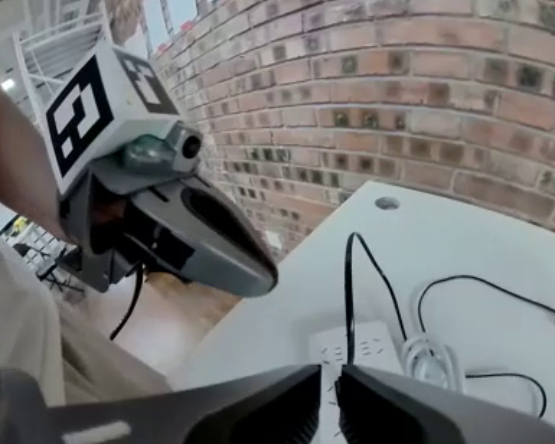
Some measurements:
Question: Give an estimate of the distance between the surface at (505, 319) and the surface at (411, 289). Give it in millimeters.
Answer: They're about 142 mm apart.

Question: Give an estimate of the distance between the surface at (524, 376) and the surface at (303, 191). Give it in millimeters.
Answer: They're about 738 mm apart.

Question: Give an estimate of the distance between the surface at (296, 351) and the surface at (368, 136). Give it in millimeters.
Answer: They're about 491 mm apart.

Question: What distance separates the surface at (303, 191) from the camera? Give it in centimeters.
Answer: Depth: 76 cm.

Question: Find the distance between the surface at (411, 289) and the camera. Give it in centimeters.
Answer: Maybe 26 cm.

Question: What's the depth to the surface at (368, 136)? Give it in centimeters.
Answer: Its depth is about 49 cm.

